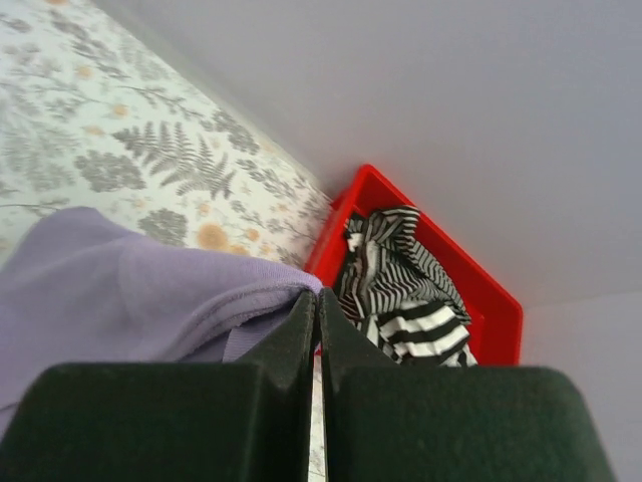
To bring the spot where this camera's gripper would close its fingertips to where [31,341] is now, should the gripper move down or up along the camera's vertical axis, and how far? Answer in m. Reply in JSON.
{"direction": "down", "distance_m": 0.032}

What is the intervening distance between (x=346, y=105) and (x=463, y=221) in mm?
266

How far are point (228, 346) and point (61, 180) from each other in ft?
1.240

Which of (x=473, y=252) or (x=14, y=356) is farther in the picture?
(x=473, y=252)

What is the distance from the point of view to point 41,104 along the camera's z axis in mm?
431

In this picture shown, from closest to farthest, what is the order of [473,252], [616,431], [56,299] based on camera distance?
[56,299], [616,431], [473,252]

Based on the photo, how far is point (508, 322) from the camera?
0.743 m

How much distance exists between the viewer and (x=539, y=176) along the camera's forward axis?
0.524 meters

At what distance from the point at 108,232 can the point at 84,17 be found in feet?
1.419

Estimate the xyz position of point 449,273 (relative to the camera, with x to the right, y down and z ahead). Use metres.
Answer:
(0.235, 0.051, 0.720)

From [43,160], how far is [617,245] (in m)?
0.748

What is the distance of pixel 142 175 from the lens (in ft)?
1.561

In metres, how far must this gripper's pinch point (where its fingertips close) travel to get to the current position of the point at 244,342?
0.034

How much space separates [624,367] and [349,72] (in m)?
0.571

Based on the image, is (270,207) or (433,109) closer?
(433,109)

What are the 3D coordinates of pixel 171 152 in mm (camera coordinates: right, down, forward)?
(-194, -120, 505)

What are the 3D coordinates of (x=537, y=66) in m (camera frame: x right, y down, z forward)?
(0.233, -0.193, 0.422)

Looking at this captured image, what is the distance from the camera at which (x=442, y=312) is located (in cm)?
59.1

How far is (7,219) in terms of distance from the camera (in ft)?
1.261

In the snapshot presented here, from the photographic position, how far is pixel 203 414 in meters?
0.031

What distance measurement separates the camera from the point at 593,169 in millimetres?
490

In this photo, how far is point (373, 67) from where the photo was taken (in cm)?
48.4

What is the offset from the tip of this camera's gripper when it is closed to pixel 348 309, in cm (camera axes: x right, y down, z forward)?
(3.9, 7.1, 40.4)

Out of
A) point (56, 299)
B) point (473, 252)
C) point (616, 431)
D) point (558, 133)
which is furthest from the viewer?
point (473, 252)

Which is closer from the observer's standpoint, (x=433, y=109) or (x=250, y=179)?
(x=433, y=109)

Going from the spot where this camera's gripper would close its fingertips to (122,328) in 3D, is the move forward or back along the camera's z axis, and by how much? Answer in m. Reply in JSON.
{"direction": "forward", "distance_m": 0.036}

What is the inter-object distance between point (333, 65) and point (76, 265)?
406 mm
